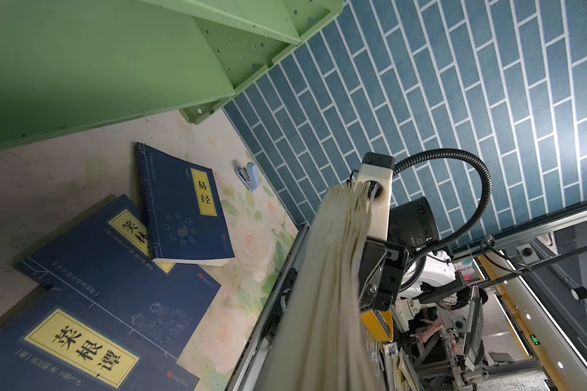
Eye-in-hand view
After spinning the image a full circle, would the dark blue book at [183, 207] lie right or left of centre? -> left
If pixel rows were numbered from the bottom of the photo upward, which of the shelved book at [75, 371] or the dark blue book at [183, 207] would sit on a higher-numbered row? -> the dark blue book
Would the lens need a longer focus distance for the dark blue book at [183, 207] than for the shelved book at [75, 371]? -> yes
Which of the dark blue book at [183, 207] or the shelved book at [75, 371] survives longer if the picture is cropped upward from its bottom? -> the dark blue book
